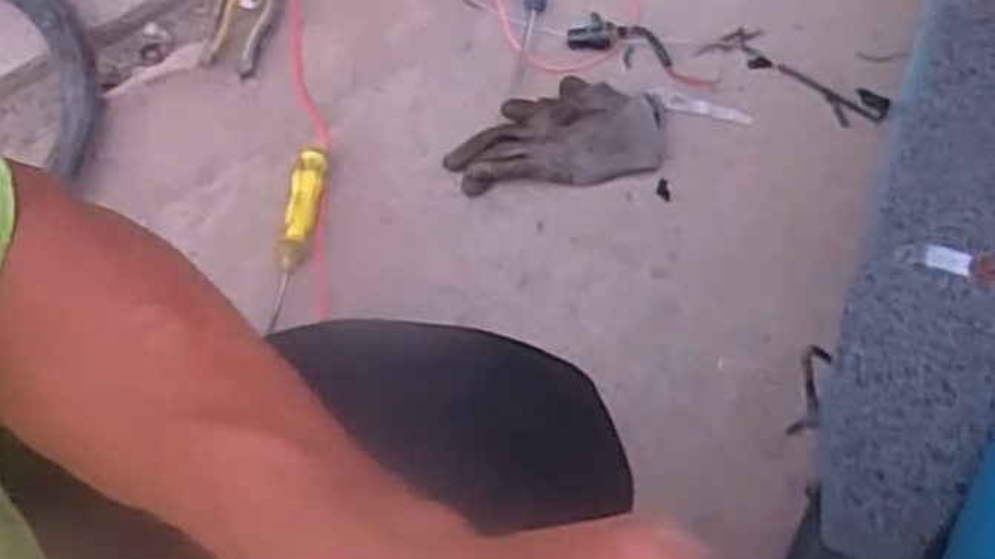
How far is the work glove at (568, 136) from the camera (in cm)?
90.9
